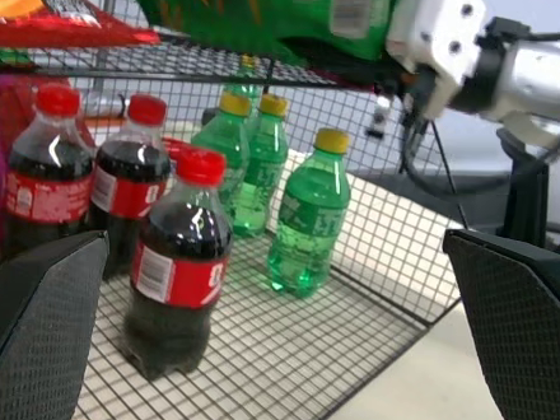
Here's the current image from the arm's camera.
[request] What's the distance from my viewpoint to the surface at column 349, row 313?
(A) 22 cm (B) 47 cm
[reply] (B)
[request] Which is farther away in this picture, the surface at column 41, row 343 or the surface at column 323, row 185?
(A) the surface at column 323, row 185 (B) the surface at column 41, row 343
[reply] (A)
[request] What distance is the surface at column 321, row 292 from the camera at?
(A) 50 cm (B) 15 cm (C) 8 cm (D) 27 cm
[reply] (A)
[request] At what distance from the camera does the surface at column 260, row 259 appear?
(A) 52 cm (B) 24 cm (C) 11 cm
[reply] (A)
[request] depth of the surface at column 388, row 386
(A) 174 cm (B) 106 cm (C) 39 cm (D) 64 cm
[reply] (C)
